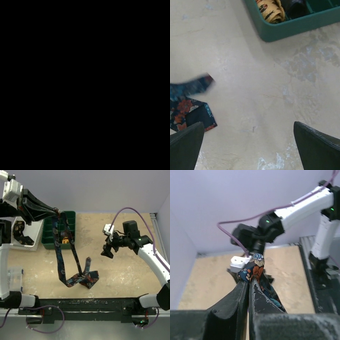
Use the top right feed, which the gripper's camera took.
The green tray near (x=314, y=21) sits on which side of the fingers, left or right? right
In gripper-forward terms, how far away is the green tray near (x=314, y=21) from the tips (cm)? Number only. 28.8
